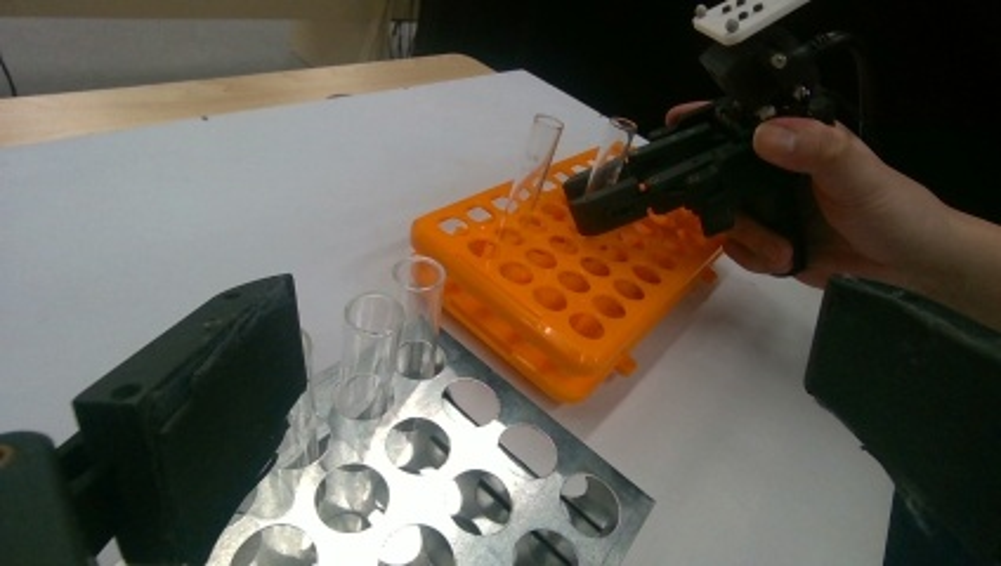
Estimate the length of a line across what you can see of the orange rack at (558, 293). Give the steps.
Real size ≈ 12.7 cm
Opposite edges: (486, 190), (648, 331)
Apparent size = √((648 - 486)² + (331 - 190)²) = 215 px
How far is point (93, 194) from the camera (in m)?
0.294
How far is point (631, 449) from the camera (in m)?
0.260
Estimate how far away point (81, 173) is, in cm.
30.4
